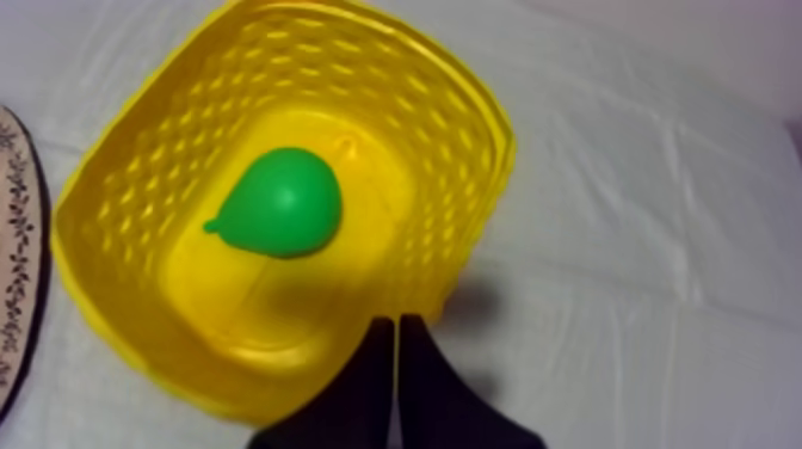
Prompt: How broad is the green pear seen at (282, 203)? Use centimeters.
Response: 6.6 cm.

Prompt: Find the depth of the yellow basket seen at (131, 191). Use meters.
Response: 0.215 m.

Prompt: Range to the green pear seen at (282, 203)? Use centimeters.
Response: 25.6 cm.

